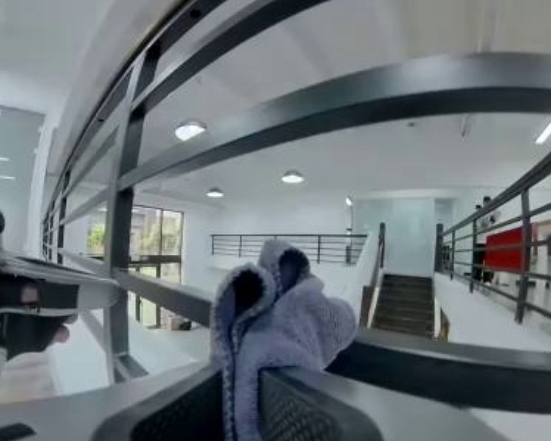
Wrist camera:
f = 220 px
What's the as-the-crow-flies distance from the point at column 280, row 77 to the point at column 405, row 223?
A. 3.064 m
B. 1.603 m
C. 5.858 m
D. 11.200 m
C.
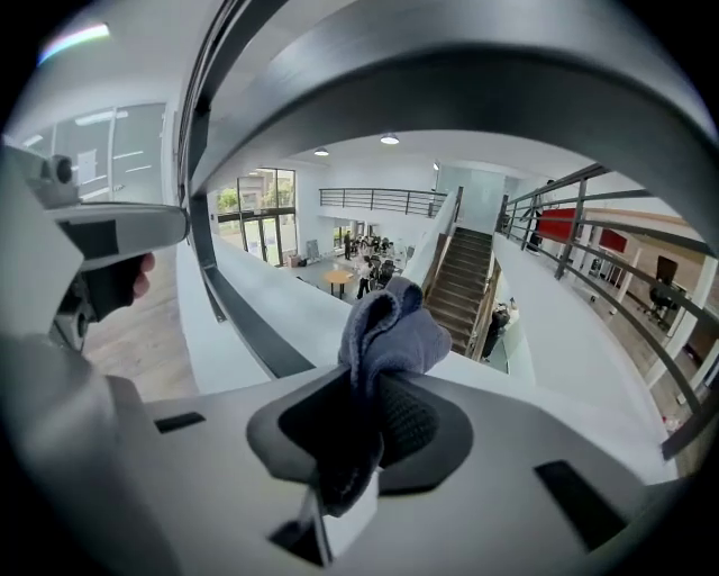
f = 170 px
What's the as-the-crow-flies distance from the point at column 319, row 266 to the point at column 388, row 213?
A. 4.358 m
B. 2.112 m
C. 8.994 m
A.
